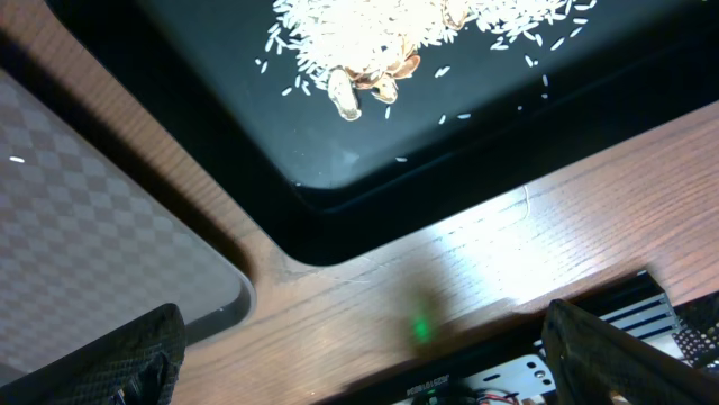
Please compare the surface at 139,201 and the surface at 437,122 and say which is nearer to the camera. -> surface at 437,122
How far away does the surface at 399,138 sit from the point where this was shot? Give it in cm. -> 20.8
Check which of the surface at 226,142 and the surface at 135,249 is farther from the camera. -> surface at 135,249
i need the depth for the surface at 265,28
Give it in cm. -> 17.4
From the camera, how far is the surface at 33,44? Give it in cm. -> 18.0
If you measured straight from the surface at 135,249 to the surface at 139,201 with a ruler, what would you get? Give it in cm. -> 4.6
